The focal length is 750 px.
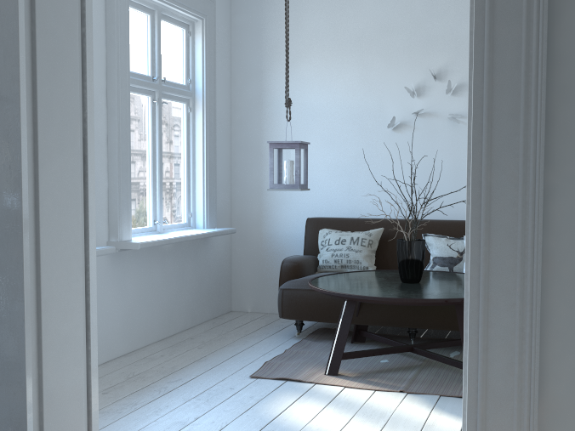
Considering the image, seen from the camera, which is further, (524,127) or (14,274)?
(14,274)

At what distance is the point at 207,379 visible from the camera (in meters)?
4.32

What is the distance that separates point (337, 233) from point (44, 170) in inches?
142

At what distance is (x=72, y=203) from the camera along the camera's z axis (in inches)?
98.0

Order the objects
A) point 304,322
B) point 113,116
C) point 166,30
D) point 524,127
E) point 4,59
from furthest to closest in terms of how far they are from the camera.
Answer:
point 304,322, point 166,30, point 113,116, point 4,59, point 524,127

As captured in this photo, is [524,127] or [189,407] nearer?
[524,127]

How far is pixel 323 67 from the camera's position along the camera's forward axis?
6143mm

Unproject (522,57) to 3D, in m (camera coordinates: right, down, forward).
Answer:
(0.56, -0.38, 1.79)

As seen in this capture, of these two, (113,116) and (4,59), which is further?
(113,116)

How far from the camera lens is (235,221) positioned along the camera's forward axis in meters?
6.47

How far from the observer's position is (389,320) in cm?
505

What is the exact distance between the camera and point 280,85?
6275 millimetres

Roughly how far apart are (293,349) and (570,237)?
3.29 meters

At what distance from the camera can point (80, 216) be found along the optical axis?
2.53m

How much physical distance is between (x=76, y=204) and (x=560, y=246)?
1.53 metres

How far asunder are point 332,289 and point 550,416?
2.58 m

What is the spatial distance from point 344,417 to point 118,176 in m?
2.10

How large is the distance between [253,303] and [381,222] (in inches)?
54.7

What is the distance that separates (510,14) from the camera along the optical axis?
180 centimetres

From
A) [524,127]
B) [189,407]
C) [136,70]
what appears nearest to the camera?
[524,127]

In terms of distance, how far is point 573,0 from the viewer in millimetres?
1801

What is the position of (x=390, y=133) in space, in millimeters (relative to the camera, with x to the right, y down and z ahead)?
(823, -649, 5979)

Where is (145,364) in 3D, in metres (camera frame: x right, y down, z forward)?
(-0.88, 0.92, 4.68)
